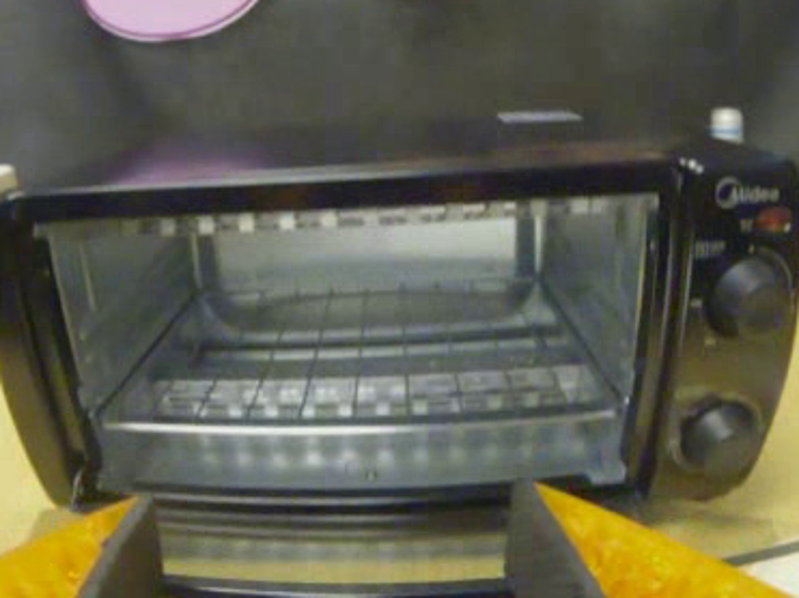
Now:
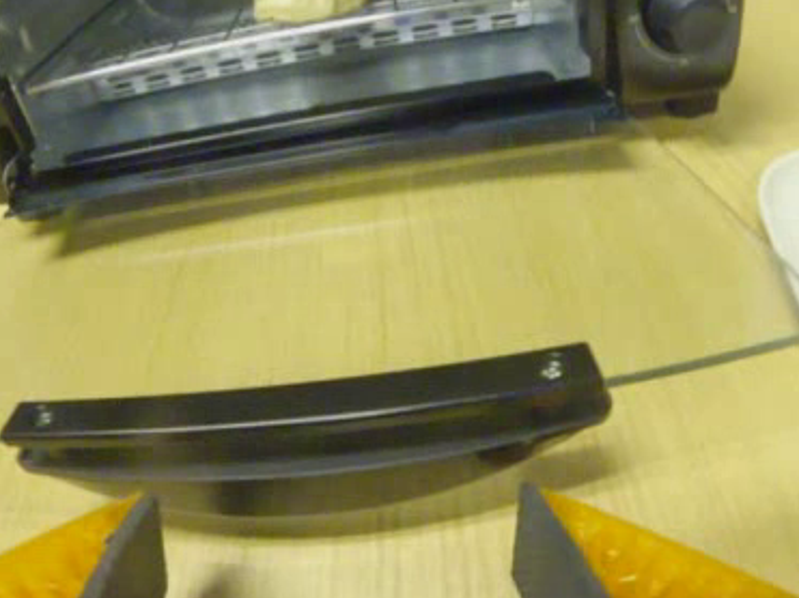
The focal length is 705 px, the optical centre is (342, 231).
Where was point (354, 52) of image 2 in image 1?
[406, 432]
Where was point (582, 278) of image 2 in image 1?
out of view
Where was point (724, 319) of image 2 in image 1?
out of view
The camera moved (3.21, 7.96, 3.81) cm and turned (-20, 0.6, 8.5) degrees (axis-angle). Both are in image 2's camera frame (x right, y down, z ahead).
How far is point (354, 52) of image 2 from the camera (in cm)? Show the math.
Same point in image 1: (406, 432)
Lens distortion: too large to triangulate
Depth ≈ 29.5 cm
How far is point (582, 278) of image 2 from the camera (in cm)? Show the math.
Same point in image 1: out of view, so can't triangulate
Depth ≈ 23.5 cm
